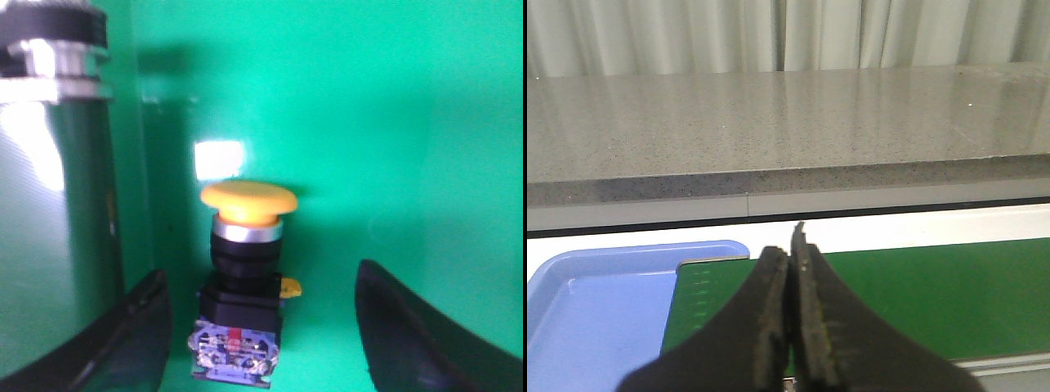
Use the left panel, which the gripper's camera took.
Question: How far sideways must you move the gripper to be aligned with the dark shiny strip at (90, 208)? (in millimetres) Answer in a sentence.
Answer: The horizontal offset in the image from the tool tip to the dark shiny strip at (90, 208) is 53 mm to the left.

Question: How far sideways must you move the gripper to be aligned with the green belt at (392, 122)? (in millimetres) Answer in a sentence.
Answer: The horizontal offset in the image from the tool tip to the green belt at (392, 122) is 54 mm to the right.

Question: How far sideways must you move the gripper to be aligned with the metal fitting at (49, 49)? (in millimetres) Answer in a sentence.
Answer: The horizontal offset in the image from the tool tip to the metal fitting at (49, 49) is 60 mm to the left.

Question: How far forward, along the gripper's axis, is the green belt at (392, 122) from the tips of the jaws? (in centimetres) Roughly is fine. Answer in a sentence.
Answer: Along the tool axis, the green belt at (392, 122) sits beyond the tool tip by 8 cm.

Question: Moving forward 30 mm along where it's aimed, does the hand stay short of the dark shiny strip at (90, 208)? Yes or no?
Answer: No

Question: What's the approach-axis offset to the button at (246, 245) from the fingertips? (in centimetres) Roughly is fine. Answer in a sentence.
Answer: Only counting the approach direction, the button at (246, 245) is forward of the fingertip plane by 3 cm.

